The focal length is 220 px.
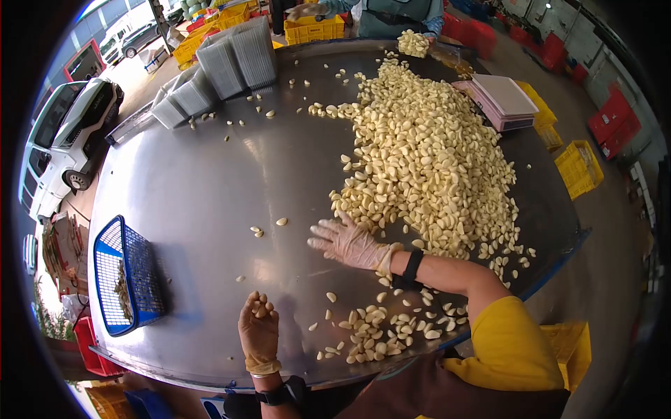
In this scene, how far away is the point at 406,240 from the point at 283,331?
1.391 ft

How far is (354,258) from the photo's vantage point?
1.518ft

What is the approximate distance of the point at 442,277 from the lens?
0.361 m

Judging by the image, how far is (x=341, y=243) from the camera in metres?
0.471

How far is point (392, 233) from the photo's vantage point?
53.9 cm

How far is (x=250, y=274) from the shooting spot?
112.5 cm

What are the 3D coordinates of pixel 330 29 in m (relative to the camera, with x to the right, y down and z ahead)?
(-0.167, -1.788, 1.553)

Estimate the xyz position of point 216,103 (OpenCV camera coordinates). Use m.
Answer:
(-0.548, -0.448, 0.692)

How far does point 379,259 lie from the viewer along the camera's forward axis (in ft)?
1.437

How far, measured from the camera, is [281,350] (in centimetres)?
50.8

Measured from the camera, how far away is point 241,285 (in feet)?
3.342

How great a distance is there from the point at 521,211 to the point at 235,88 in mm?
1321

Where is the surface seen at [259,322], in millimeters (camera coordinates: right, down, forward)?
(-172, 218, 354)

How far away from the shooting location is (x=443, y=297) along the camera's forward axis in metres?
0.471

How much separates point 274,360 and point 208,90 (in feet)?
3.004
